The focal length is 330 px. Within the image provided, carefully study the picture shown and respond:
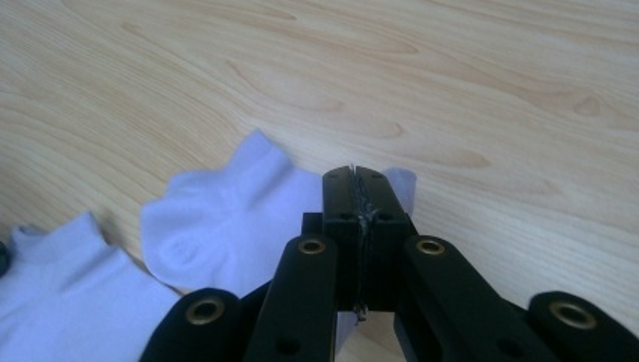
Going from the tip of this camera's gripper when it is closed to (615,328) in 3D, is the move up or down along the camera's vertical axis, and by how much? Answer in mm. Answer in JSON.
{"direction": "down", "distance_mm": 17}

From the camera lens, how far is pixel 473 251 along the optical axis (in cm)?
16.5

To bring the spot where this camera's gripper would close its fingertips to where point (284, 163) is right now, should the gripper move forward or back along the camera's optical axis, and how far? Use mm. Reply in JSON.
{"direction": "forward", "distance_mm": 85}

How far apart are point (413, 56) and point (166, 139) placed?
178 millimetres

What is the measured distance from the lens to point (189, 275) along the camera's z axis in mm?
181

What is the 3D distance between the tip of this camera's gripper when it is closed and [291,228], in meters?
0.078

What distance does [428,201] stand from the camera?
17.9cm

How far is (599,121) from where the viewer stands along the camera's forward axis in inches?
7.24

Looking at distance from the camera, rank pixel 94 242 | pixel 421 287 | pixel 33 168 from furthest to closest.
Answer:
pixel 33 168 > pixel 94 242 > pixel 421 287

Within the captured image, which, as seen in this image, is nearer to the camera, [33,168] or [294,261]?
[294,261]

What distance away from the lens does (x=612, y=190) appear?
0.167m

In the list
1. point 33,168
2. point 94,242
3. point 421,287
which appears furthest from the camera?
point 33,168

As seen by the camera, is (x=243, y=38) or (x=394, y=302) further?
(x=243, y=38)

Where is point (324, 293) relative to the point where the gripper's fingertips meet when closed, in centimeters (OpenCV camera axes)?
(-0.8, 1.4, -5.3)

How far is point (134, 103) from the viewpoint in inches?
9.52

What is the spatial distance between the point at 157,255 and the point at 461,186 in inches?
6.94

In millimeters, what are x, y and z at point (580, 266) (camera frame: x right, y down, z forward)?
(125, 41, 155)

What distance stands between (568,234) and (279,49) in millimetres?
214

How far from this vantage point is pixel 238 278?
17.6 cm

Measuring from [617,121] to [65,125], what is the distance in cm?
36.2

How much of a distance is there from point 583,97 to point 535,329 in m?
0.195

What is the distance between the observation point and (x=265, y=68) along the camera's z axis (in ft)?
0.778

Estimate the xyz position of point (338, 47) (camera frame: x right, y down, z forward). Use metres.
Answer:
(0.014, -0.096, 0.236)

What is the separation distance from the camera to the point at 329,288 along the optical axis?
6.1 centimetres

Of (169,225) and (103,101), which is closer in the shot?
(169,225)

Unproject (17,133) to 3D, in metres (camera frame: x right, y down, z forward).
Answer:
(-0.229, -0.036, 0.247)

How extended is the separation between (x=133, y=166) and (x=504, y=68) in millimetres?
250
